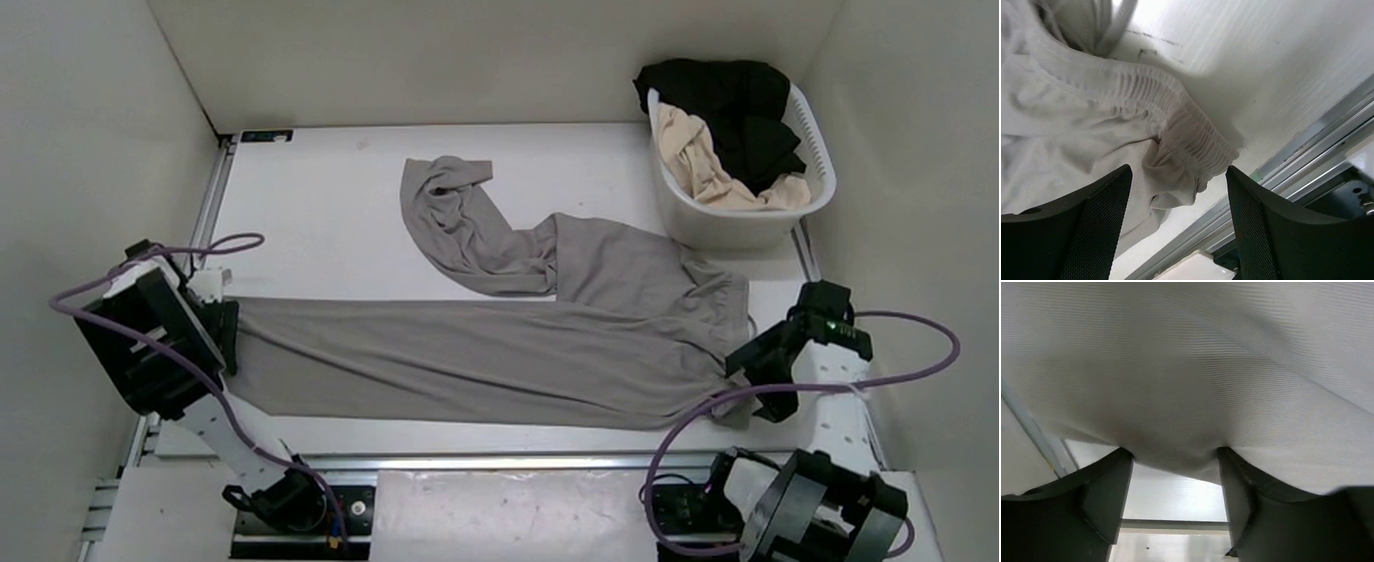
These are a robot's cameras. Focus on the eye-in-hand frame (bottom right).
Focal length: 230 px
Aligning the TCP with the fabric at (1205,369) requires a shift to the right.
